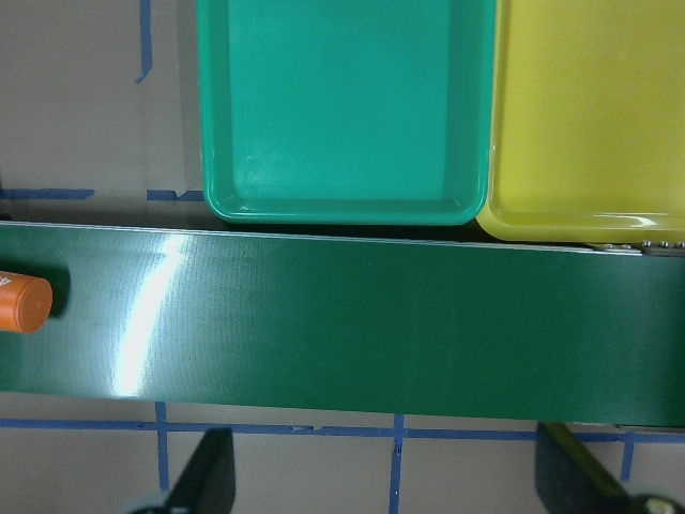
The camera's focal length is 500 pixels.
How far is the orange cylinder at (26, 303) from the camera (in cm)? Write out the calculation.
Actual span ≈ 4.5 cm
Edges: (26, 275), (26, 332)
Apparent span = 332 - 275 = 57 px
Distance = focal length × actual span / apparent span = 500 × 4.5 / 57 = 39.5 cm
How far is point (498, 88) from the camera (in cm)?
44.1
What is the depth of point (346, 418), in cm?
50.8
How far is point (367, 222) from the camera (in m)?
0.444
